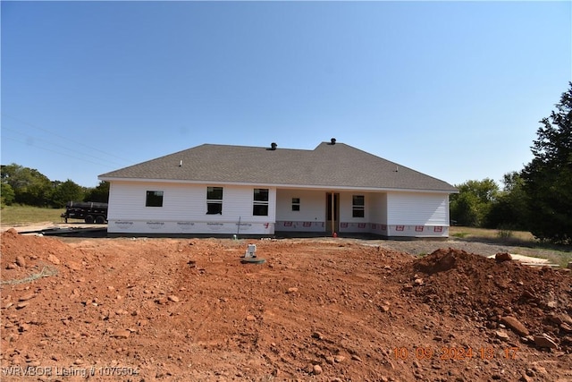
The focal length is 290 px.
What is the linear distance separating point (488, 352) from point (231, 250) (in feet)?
27.0

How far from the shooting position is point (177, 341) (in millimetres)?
3936

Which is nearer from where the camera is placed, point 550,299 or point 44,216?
point 550,299

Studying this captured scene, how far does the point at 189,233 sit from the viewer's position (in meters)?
15.8

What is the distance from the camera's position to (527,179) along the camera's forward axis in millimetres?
19766

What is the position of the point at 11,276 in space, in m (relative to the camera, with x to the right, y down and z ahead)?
(-5.20, 1.62, 5.47)

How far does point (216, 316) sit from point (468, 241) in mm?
15808

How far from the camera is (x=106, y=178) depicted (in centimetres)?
1476

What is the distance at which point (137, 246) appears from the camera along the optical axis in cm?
1084

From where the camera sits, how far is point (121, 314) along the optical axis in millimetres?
4699

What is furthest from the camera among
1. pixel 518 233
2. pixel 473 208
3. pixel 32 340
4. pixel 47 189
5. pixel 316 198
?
pixel 47 189

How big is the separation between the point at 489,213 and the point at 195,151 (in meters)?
35.7

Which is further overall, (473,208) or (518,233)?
(473,208)

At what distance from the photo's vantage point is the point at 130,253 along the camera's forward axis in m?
9.14

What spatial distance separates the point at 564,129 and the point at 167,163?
2529 centimetres

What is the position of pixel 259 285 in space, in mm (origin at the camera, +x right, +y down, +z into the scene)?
(-570, 2050, 6258)

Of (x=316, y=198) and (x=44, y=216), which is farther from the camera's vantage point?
(x=44, y=216)

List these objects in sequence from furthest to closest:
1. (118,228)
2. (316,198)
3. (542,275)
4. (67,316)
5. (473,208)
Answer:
(473,208) → (316,198) → (118,228) → (542,275) → (67,316)

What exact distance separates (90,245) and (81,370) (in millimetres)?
9034

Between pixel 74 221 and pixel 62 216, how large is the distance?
3965mm

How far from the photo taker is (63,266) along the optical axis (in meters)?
6.47

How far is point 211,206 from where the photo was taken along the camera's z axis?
16.2 metres

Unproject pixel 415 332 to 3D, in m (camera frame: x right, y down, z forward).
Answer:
(1.98, 2.17, 4.44)
